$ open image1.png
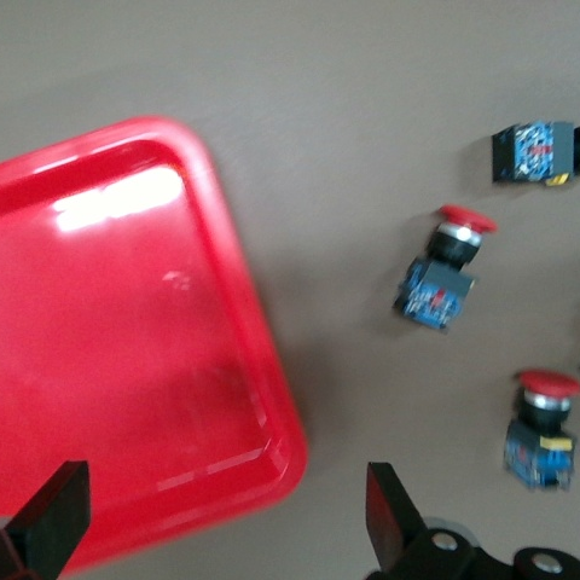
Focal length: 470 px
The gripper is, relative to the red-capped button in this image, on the left.
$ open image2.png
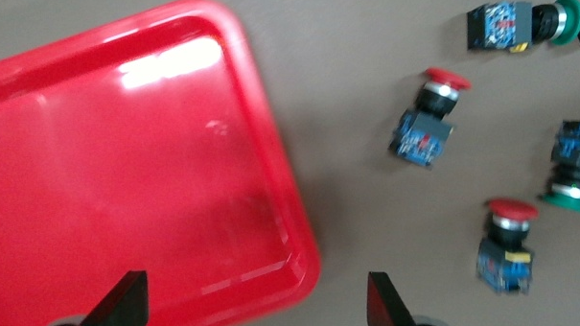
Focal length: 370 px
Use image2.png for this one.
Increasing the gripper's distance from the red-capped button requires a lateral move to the left.
